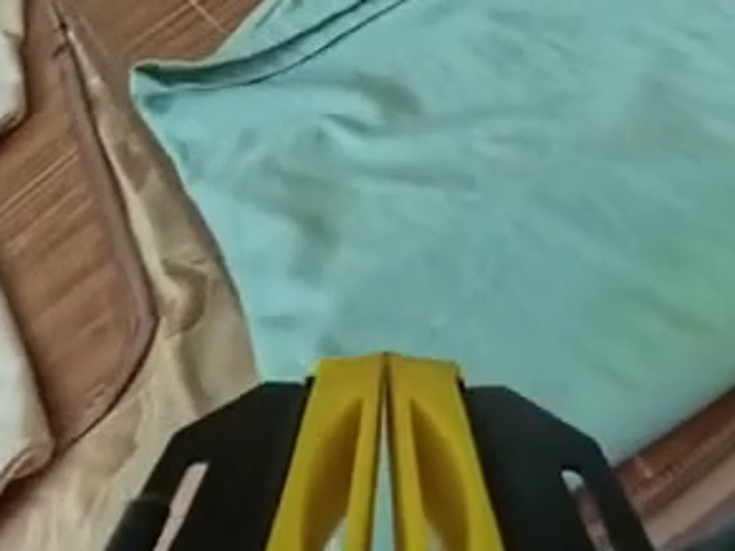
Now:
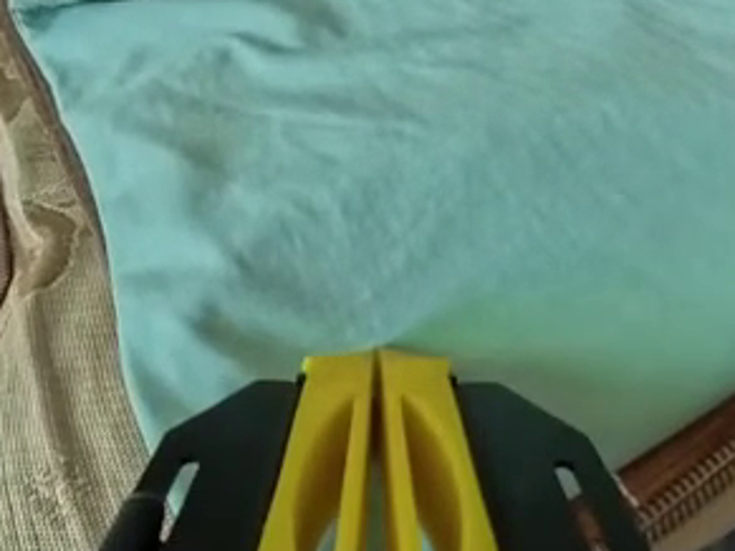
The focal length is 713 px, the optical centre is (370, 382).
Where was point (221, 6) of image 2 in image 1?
[313, 91]
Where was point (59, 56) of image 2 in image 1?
[178, 136]
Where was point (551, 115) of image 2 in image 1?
[584, 180]
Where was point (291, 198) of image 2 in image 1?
[386, 255]
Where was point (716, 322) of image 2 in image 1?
[710, 336]
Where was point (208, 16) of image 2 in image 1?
[303, 100]
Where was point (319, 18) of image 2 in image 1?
[396, 100]
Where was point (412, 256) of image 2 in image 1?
[481, 298]
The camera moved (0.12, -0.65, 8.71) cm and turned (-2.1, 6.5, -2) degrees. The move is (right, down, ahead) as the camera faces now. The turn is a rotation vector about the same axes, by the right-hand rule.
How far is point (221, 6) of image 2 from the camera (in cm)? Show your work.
Match in image 1: (313, 91)
Lens distortion: too large to triangulate
Estimated depth ≈ 37.4 cm
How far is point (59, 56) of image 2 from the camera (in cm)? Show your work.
Match in image 1: (178, 136)
Lens distortion: too large to triangulate
Estimated depth ≈ 37.9 cm
